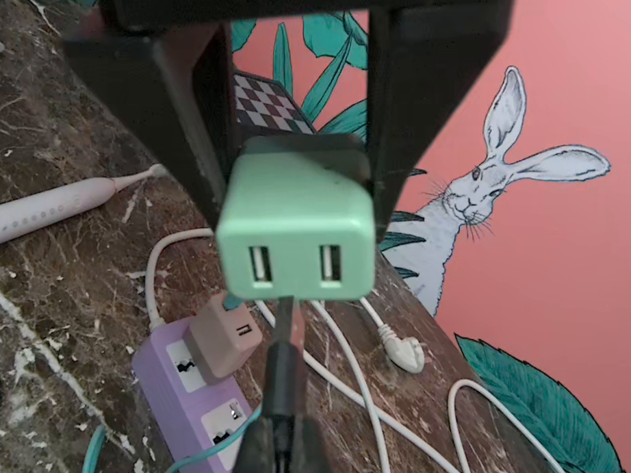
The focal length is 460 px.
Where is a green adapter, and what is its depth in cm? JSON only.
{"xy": [298, 245], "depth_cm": 10.8}
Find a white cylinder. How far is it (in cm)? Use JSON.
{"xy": [1, 222], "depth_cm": 31.2}
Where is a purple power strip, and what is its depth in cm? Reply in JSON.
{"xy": [202, 411], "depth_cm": 29.4}
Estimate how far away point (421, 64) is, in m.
0.083
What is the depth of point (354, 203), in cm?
10.8
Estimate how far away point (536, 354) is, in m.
0.572
